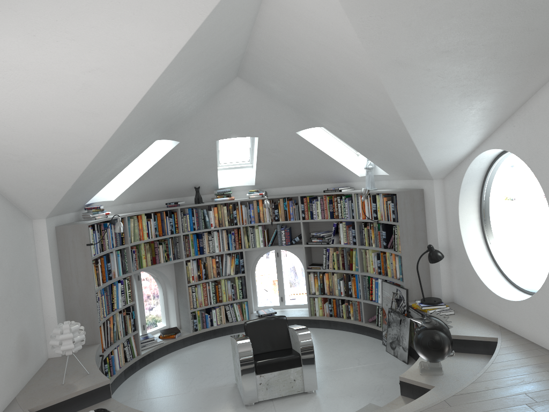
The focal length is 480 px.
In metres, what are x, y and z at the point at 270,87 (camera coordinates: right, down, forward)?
(-0.04, -1.14, 5.17)

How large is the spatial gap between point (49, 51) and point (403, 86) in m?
2.39

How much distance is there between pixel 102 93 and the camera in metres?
3.09

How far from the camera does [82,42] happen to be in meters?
2.63

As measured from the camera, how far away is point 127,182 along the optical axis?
627 cm

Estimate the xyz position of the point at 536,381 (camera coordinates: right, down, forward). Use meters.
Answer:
(1.97, 1.42, 3.57)

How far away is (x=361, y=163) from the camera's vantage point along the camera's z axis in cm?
678

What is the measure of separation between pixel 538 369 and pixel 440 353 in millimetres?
743

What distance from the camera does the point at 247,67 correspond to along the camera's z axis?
192 inches

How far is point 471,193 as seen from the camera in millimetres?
5319

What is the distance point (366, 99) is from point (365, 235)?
3022mm

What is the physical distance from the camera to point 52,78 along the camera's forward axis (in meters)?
2.88

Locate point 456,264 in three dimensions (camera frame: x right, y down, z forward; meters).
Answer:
(2.11, 0.84, 5.51)

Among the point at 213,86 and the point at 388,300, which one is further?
the point at 388,300

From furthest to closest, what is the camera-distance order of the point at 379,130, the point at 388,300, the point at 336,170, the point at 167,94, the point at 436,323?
the point at 336,170
the point at 388,300
the point at 379,130
the point at 436,323
the point at 167,94

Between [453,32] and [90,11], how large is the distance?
217cm

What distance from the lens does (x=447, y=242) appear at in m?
5.64

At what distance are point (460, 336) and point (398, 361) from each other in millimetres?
1381

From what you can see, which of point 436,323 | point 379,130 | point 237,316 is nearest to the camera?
point 436,323

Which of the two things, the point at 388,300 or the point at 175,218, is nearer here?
the point at 388,300

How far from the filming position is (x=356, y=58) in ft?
10.7

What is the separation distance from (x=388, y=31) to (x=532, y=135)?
6.34 feet

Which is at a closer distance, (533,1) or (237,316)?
(533,1)
